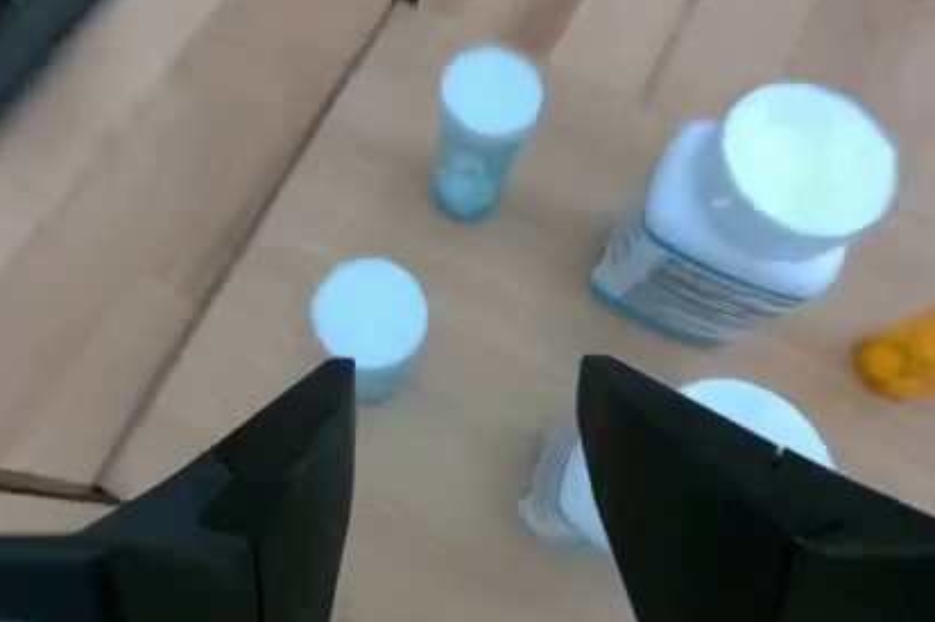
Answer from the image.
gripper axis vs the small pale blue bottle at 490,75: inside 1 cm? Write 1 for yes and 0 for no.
0

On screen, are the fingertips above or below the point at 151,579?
The fingertips appear above the point at 151,579 in the 2D image.

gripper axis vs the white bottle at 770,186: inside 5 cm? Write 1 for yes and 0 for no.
0

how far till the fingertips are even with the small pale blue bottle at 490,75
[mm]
101 mm in the pointing direction.

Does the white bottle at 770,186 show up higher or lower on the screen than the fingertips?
The white bottle at 770,186 is higher in the photo.

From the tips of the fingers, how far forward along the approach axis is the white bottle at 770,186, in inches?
2.3 in or so.

